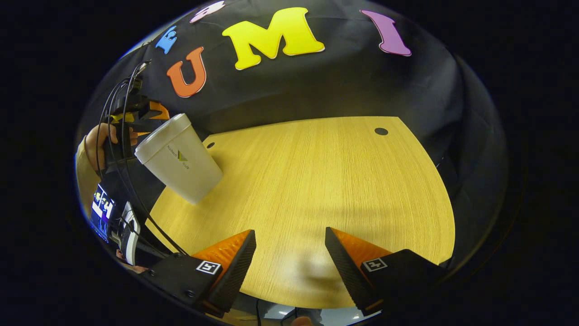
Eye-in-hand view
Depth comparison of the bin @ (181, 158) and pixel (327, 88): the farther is pixel (327, 88).
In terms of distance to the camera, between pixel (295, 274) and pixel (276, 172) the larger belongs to pixel (276, 172).
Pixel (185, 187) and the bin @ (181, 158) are 115 millimetres apart.
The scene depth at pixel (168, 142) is 290 millimetres.
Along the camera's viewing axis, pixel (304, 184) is 393 millimetres out.
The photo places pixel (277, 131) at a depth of 658 millimetres.
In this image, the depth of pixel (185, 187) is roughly 384 millimetres.
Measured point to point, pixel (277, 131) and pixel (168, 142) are 475 millimetres apart.
